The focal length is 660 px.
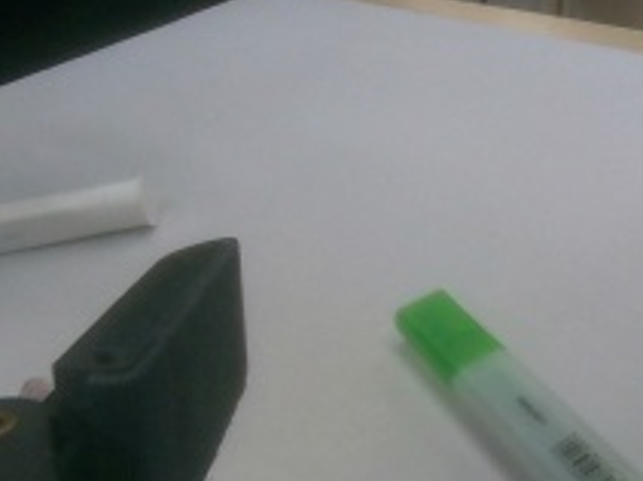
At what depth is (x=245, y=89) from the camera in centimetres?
48.4

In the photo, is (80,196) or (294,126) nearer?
(80,196)

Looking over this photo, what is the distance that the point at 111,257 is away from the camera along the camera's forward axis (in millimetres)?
340

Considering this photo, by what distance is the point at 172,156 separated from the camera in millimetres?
415

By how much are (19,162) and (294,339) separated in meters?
0.259

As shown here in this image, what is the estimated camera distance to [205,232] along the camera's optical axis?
0.344 meters

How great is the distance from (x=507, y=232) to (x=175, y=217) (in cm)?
17.3

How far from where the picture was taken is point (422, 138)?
390 mm

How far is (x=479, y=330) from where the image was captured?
0.235 meters

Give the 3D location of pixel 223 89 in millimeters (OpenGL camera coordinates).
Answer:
(-68, 109, -488)

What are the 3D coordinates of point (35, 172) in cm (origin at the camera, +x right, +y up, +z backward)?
(-17.2, 4.2, -42.5)

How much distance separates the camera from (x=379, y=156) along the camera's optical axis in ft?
1.245

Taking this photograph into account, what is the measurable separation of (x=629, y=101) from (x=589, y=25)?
0.651 feet

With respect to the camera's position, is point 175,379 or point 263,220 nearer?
point 175,379

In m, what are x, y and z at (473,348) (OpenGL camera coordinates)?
(0.054, -0.038, -0.228)

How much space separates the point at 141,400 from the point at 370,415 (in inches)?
6.87

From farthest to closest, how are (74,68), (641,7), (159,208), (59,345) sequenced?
(641,7)
(74,68)
(159,208)
(59,345)

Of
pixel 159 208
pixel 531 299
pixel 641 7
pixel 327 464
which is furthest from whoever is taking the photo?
pixel 641 7

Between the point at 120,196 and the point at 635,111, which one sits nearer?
the point at 120,196

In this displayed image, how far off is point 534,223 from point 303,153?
14.9cm

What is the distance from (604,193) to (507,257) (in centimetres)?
7.1

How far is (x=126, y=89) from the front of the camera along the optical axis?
51.1 cm

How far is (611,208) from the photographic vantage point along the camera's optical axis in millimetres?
307
